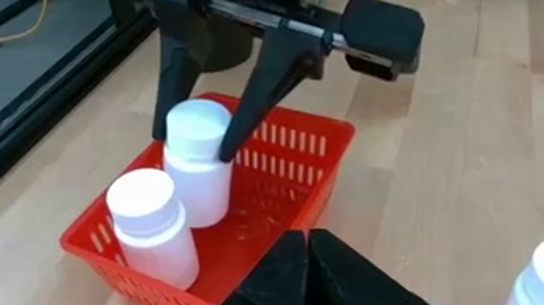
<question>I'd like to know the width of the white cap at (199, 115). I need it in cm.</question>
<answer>Approximately 3.2 centimeters.</answer>
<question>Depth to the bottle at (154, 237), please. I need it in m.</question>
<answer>Approximately 0.260 meters.</answer>
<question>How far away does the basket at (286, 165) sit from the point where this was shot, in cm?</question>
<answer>Approximately 34.5 centimeters.</answer>
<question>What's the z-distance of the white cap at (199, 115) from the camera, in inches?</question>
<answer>Approximately 10.9 inches.</answer>
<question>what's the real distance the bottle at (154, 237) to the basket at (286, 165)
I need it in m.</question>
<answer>Approximately 0.120 meters.</answer>
